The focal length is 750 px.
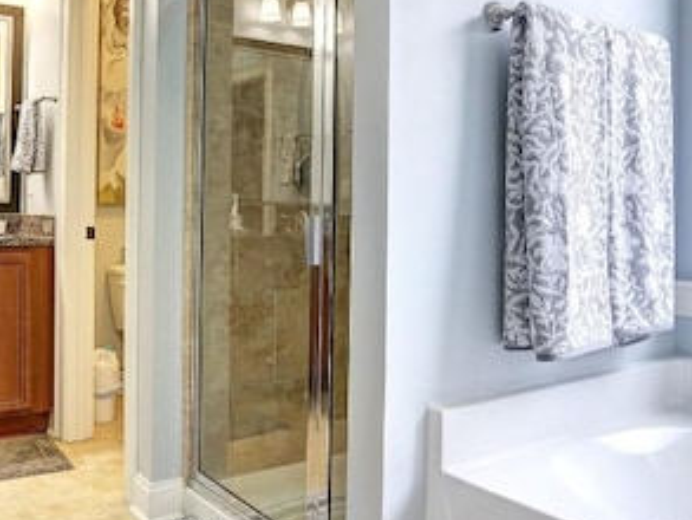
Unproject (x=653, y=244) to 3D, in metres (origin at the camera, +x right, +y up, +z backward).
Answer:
(0.78, 0.05, -1.97)

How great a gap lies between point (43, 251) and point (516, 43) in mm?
2479

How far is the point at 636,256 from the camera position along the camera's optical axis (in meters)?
1.94

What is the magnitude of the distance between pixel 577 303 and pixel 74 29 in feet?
8.44

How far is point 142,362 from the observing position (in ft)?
8.66

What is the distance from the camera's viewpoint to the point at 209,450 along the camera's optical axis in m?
2.62

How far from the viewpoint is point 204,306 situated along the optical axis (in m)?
2.60

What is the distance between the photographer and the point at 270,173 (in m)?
2.36

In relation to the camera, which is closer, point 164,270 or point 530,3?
point 530,3

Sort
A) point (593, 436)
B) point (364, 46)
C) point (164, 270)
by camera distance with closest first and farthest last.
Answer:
point (364, 46) → point (593, 436) → point (164, 270)

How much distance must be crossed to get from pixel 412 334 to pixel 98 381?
7.87 feet

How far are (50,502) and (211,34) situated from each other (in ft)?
5.82

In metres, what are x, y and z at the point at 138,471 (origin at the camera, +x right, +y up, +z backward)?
(-0.75, -0.75, -2.68)

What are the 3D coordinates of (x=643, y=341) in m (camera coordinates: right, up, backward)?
(0.82, -0.22, -2.15)

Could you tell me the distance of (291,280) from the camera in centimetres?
230

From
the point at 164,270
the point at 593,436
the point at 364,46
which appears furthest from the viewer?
the point at 164,270

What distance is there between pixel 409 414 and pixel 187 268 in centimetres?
121

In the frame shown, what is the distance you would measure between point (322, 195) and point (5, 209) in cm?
228

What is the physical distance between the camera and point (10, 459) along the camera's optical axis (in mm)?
3099

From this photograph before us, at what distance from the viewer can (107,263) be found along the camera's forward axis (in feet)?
13.2

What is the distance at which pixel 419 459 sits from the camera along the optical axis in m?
1.68

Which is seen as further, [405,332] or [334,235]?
[334,235]

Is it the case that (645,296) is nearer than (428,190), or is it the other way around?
(428,190)
